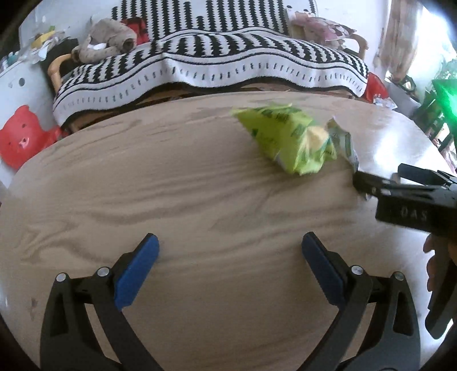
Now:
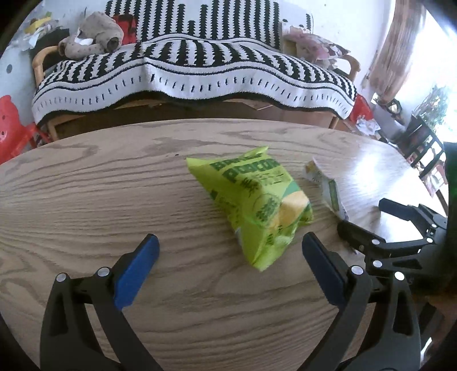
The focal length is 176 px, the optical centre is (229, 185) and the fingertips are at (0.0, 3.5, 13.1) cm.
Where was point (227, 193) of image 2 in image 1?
[265, 130]
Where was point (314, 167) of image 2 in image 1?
[333, 123]
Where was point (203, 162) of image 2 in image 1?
[243, 109]
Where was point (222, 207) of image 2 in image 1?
[262, 144]
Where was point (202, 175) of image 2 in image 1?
[244, 119]
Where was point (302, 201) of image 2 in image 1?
[323, 134]
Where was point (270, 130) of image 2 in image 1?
[292, 98]
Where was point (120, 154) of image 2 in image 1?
[162, 122]
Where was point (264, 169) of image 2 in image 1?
[291, 111]
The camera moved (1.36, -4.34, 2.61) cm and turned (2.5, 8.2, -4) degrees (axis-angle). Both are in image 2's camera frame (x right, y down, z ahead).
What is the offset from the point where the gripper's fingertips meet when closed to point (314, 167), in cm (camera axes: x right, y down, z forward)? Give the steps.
Same point in image 1: (333, 123)
Lens distortion: too large to triangulate
Estimated depth ≈ 17.6 cm
Right of the camera ≈ 9.2 cm
Down from the camera ≈ -1.9 cm
Offset = (right, down, depth) - fingertips = (9.2, -1.9, 17.6) - (0.0, 3.5, 13.1) = (9.2, -5.4, 4.5) cm
Is that point where the fingertips would close? no
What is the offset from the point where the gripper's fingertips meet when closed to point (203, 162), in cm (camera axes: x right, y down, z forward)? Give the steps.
Same point in image 1: (243, 109)
Lens distortion: too large to triangulate
Estimated depth ≈ 12.0 cm
Right of the camera = (x - centre x) × depth / focal length = (203 - 229) × 12.0 / 176 = -1.8 cm
Down from the camera = (y - centre y) × depth / focal length = (162 - 185) × 12.0 / 176 = -1.6 cm
Offset = (right, down, depth) - fingertips = (-1.8, -1.6, 12.0) - (0.0, 3.5, 13.1) = (-1.8, -5.1, -1.1) cm
Is that point where the fingertips would close? no
